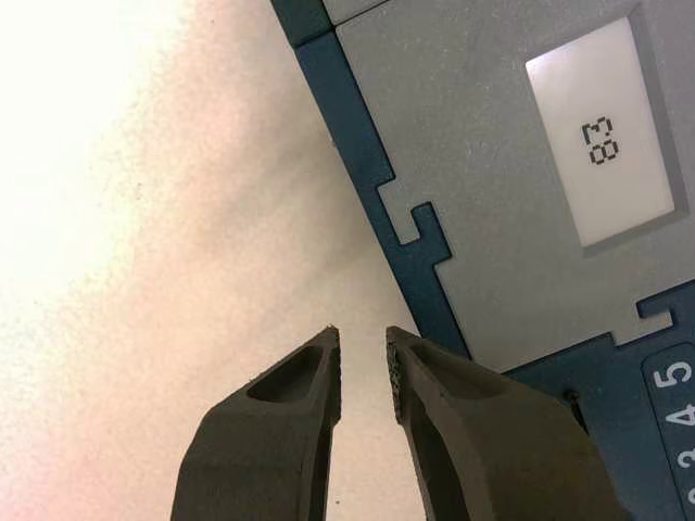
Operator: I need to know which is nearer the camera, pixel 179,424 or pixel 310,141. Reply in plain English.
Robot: Of pixel 179,424 and pixel 310,141, the camera is closer to pixel 310,141.
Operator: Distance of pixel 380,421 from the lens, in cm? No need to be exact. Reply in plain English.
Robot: The range from the camera to pixel 380,421 is 24 cm.
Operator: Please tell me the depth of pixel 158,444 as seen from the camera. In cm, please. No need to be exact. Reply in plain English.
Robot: The camera sees pixel 158,444 at a depth of 24 cm.
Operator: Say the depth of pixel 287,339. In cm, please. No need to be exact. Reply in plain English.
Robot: The picture puts pixel 287,339 at a depth of 22 cm.
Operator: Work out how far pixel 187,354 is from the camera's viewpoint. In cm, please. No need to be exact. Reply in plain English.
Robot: Pixel 187,354 lies at roughly 22 cm from the camera.
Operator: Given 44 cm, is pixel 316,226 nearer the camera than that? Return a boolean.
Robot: true
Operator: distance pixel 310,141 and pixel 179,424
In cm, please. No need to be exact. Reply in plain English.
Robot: Pixel 310,141 and pixel 179,424 are 15 cm apart.
